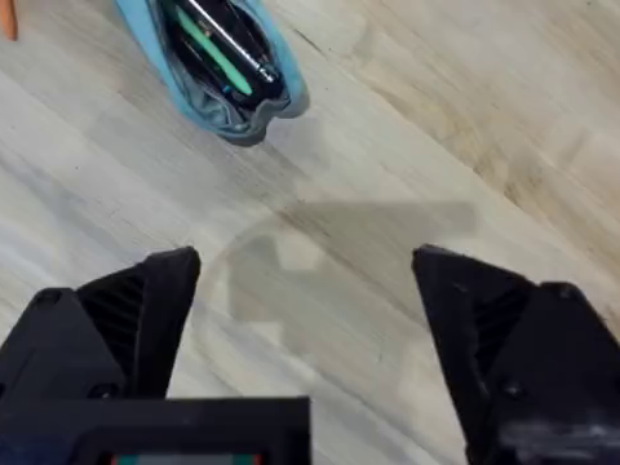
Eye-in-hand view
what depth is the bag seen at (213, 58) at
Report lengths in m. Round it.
0.37 m
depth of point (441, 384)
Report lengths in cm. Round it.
43 cm
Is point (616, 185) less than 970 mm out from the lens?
yep
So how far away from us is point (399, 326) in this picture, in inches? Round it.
17 in
